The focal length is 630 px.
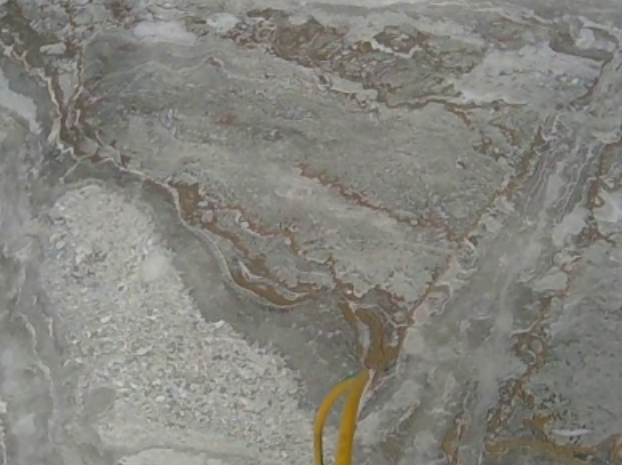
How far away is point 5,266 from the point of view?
264 mm

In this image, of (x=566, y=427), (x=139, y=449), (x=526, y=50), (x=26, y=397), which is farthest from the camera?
(x=526, y=50)

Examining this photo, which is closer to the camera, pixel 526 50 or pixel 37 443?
pixel 37 443

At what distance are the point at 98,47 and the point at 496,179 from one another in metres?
0.215

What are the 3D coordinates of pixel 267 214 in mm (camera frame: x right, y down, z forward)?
(-17, -6, 245)

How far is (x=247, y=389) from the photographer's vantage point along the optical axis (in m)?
0.209

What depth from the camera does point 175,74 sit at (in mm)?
301

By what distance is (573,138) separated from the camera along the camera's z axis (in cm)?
23.0

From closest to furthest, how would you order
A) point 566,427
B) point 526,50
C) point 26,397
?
point 566,427
point 26,397
point 526,50

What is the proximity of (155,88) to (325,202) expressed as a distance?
0.366 ft

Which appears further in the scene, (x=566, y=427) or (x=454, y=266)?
(x=454, y=266)

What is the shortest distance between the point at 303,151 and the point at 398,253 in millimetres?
64

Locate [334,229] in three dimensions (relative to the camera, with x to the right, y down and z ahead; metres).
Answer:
(0.009, -0.001, 0.234)

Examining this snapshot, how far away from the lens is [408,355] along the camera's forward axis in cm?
20.2

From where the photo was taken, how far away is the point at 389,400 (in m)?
0.195

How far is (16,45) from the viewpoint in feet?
1.129

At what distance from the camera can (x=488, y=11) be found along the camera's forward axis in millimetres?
274

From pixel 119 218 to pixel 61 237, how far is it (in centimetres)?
2.6

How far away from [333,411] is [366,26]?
0.176 metres

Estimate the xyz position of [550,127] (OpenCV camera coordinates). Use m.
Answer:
(0.091, -0.040, 0.235)

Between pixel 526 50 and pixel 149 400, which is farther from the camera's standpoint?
pixel 526 50

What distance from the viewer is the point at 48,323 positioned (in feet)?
0.800

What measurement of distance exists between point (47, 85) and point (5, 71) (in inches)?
1.29
